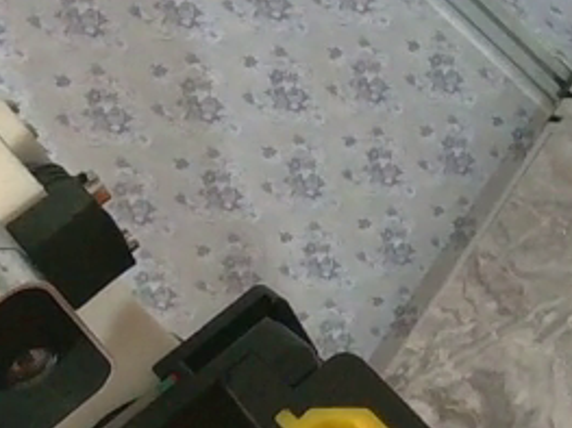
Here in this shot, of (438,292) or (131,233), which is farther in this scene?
(438,292)

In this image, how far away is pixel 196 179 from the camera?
0.82 m

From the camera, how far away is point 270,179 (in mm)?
848

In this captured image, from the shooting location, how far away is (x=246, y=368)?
0.18m

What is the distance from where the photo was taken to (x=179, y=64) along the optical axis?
80.2 cm

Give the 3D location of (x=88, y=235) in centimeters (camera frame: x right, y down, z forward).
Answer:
(-3.6, 0.4, 15.5)

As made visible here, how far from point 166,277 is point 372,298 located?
227 mm

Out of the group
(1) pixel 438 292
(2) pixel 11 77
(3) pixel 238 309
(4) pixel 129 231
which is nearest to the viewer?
(3) pixel 238 309

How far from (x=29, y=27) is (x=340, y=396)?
0.66m

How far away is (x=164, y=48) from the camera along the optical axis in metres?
0.80

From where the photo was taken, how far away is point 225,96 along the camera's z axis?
2.691 ft

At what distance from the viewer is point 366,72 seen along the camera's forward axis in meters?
0.87

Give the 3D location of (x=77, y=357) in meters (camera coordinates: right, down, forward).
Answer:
(-0.038, 0.026, 0.152)

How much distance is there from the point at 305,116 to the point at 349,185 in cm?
8.5

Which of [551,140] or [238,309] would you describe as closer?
[238,309]

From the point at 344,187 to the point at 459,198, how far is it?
13.8 cm

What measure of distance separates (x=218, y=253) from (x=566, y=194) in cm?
33.2

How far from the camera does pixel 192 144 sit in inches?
32.12

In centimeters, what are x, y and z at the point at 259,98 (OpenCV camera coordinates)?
(-2.5, -10.9, 83.3)

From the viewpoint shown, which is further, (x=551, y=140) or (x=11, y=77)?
(x=551, y=140)

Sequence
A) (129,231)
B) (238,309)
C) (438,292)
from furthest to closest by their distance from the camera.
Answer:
(438,292) → (129,231) → (238,309)

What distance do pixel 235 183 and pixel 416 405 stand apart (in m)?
0.27

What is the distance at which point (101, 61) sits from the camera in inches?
30.62
